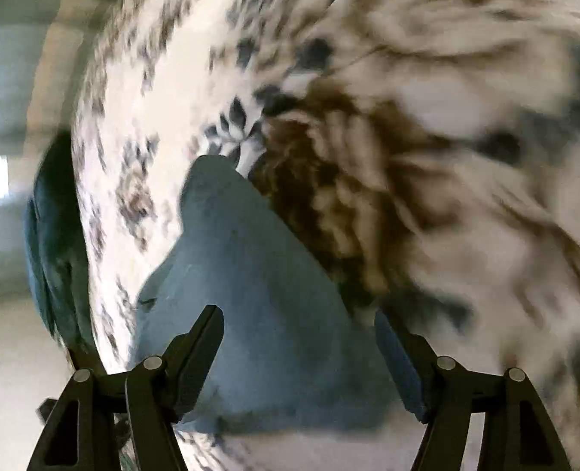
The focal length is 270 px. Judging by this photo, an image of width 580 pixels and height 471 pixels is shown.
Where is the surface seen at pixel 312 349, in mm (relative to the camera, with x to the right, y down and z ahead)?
(15, 80, 175)

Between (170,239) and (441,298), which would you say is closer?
(441,298)

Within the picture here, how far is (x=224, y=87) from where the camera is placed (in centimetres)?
23.2

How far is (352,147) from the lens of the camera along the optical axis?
0.16 m

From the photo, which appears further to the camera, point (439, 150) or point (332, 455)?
point (332, 455)

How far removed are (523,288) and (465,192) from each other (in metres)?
0.06

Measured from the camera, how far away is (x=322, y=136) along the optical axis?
17.2 cm

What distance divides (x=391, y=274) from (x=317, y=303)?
0.172 ft

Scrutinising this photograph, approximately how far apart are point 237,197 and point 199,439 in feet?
1.48

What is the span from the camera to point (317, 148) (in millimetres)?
175

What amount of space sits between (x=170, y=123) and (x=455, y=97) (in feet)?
1.04

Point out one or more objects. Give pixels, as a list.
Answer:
- dark green cloth [55,249]

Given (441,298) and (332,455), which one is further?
(332,455)

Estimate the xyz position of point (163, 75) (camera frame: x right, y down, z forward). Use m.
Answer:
(-0.199, -0.248, 0.324)

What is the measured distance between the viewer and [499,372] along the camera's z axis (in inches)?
4.16

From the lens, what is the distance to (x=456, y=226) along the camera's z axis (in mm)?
125

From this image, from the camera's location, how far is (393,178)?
145mm

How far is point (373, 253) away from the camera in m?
0.16
